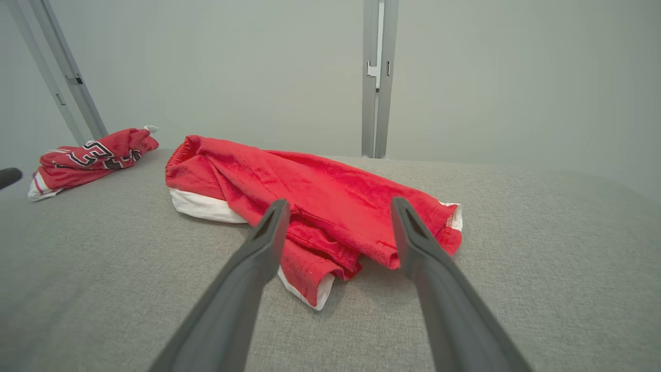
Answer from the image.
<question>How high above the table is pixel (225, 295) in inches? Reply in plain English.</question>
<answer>It's 5.5 inches up.</answer>
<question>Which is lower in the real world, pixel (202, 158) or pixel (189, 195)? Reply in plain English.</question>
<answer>Pixel (189, 195) is lower.</answer>
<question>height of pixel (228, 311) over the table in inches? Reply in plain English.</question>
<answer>Its height is 5.4 inches.</answer>
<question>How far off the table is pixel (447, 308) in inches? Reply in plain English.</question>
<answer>Its height is 5.4 inches.</answer>
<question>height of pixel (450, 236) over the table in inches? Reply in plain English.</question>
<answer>It's 0.9 inches up.</answer>
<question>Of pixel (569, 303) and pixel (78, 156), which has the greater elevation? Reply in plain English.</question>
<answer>It's pixel (78, 156).</answer>
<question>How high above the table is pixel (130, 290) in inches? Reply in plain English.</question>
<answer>It's 0.0 inches up.</answer>
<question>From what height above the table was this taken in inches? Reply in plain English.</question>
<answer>It's 7.7 inches up.</answer>
